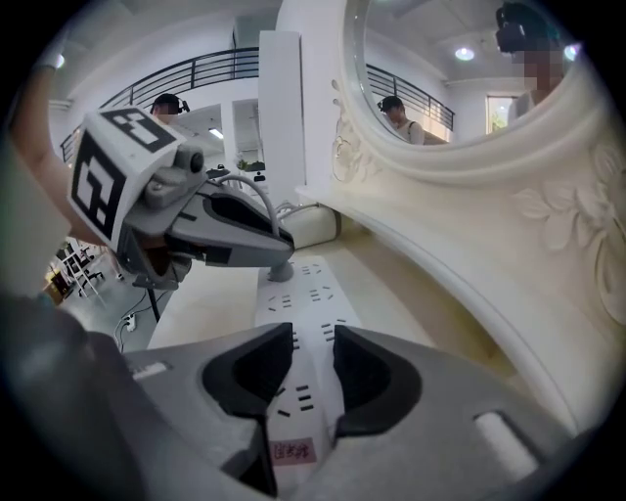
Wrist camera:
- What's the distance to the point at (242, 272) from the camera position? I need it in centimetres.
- Around 22.2cm
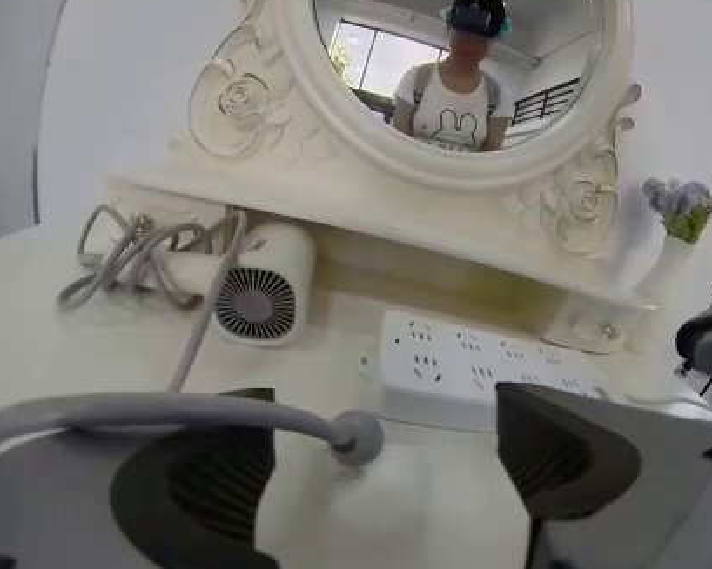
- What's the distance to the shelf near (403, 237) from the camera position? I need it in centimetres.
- Around 23.6cm
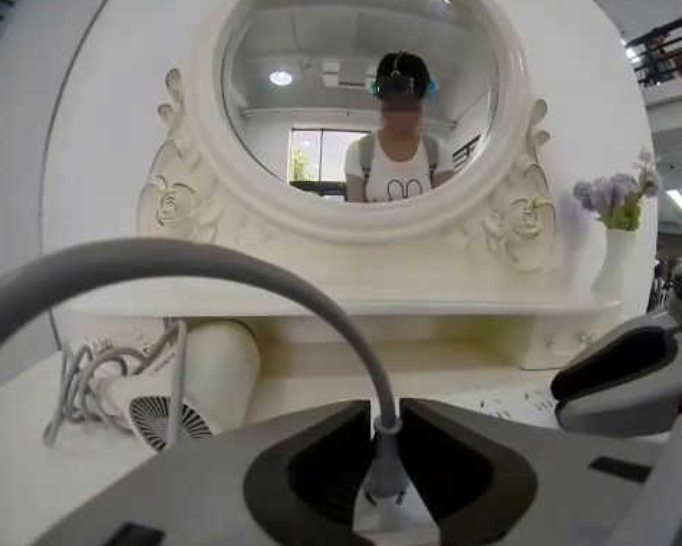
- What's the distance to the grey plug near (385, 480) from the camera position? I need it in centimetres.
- Around 8.6cm
